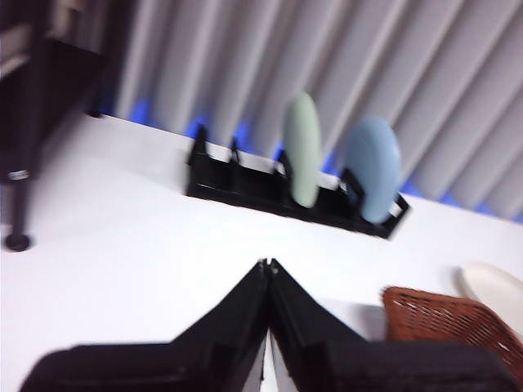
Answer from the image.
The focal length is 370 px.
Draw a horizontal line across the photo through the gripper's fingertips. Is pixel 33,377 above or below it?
Below.
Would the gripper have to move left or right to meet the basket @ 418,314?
Right.
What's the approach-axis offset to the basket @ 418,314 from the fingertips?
10.4 in.
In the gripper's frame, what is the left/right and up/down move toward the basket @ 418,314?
7.3 in right; 8.8 in down.
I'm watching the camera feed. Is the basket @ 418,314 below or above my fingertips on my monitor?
Below.
